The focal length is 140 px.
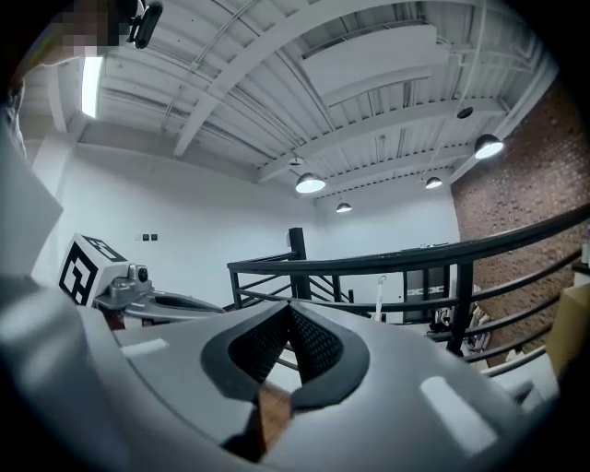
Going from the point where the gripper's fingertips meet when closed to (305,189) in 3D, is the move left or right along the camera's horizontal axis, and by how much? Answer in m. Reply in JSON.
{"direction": "right", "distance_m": 0.263}

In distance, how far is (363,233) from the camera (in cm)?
522.3

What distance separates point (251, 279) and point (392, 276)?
5158 millimetres

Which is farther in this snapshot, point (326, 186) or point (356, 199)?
point (356, 199)

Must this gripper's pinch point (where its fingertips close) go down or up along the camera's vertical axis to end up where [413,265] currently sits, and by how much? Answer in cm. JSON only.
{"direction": "down", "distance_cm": 7.8}

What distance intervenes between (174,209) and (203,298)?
148.5cm

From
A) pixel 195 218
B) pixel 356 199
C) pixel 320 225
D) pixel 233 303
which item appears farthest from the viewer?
pixel 320 225

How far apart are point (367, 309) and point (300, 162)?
2.329 metres

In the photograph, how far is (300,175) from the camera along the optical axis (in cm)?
394.7

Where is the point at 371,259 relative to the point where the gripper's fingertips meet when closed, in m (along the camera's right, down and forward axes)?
(0.344, 0.063, 0.429)

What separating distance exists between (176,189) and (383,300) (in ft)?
23.424

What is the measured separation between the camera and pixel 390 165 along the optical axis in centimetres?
320.6

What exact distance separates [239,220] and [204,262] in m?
1.081

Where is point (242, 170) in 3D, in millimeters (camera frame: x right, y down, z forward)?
(-1112, -1428, 2958)

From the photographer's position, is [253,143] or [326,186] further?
[326,186]

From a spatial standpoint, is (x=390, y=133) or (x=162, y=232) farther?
(x=390, y=133)

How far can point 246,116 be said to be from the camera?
67.19 inches

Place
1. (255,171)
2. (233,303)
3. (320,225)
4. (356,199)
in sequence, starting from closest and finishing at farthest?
(233,303), (255,171), (356,199), (320,225)

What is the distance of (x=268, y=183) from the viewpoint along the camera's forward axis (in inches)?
143.74

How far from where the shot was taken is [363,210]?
204.87 inches

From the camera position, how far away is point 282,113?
1.766 metres

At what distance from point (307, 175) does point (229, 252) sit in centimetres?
196.5

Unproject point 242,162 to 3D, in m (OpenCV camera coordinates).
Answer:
(-1.109, -1.593, 2.912)

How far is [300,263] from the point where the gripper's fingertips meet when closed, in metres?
0.644

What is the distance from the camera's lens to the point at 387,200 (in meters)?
4.686

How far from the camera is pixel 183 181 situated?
1896 mm

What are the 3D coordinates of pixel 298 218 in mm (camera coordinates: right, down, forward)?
(235, -480, 4701)
